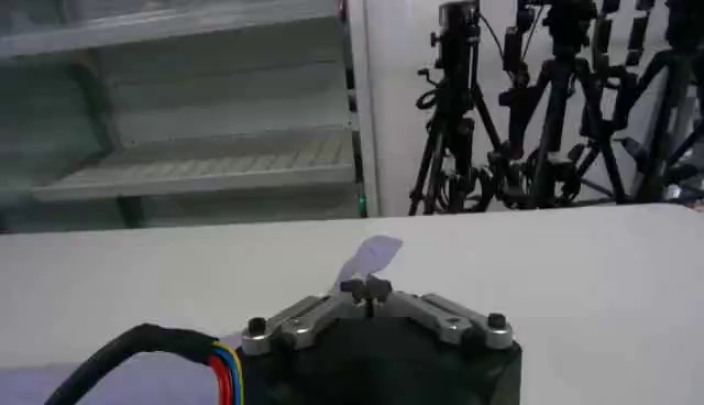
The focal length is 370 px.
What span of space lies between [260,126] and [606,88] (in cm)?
107.0

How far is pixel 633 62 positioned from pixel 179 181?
1264mm

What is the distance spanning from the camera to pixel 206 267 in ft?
1.429

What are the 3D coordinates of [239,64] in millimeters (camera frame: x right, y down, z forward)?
(-373, -461, 1155)

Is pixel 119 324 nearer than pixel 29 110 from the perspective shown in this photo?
Yes

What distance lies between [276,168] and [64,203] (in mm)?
698

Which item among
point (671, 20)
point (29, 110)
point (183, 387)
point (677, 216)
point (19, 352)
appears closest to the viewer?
point (183, 387)

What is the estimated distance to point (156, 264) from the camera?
45.3cm

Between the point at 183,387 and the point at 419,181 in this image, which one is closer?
the point at 183,387

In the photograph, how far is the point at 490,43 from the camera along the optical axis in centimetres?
118.5

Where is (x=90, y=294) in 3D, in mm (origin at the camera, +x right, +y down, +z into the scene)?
(-304, 97, 412)

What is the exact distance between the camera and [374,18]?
3.685ft

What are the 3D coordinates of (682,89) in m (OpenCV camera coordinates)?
(0.783, -0.287, 0.866)

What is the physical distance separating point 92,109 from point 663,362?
154.2 cm

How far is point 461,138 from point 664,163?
0.542 m

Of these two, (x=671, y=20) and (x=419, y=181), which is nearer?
(x=671, y=20)

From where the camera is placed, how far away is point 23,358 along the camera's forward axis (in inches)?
13.05

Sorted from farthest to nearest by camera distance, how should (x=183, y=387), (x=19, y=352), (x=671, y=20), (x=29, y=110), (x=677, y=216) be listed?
(x=29, y=110)
(x=671, y=20)
(x=677, y=216)
(x=19, y=352)
(x=183, y=387)

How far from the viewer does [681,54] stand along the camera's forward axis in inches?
33.90

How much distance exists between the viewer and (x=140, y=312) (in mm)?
374

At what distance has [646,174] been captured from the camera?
993mm

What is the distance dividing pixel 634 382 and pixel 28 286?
24.55 inches

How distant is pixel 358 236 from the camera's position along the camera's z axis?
1.518 feet
